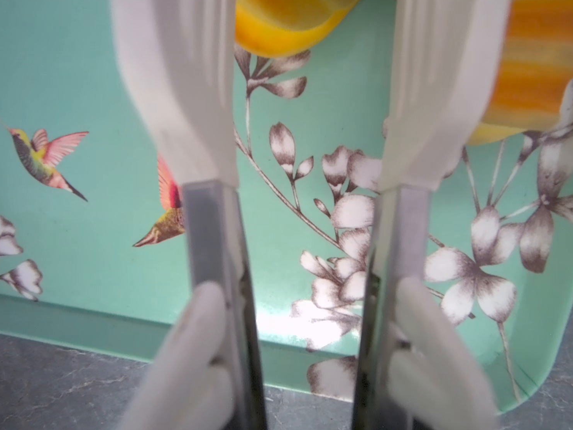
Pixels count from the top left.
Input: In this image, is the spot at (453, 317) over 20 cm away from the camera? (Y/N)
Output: N
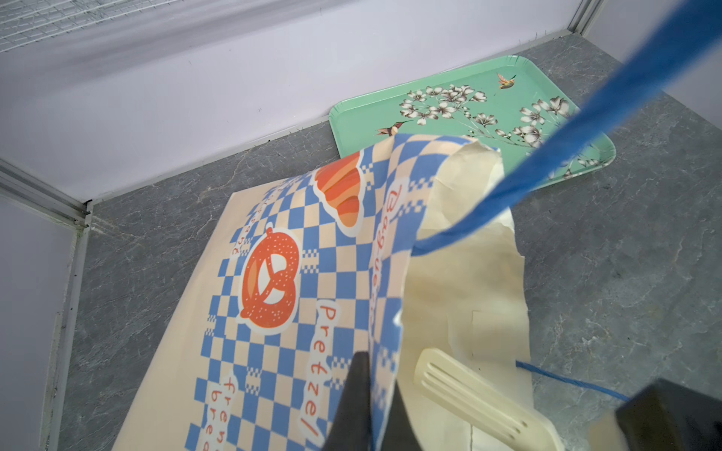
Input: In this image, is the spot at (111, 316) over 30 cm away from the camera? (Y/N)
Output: Y
